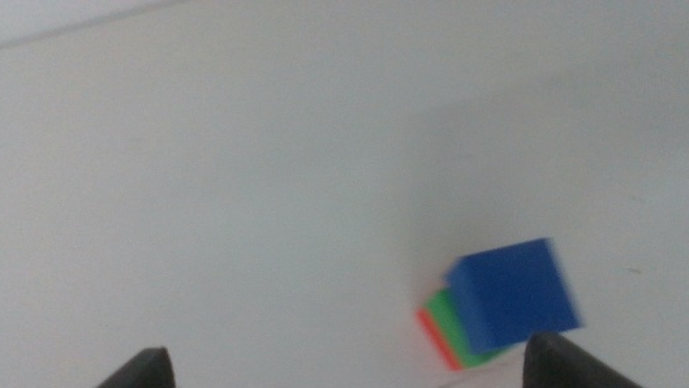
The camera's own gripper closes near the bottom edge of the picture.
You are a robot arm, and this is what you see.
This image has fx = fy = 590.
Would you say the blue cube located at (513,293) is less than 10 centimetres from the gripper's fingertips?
no
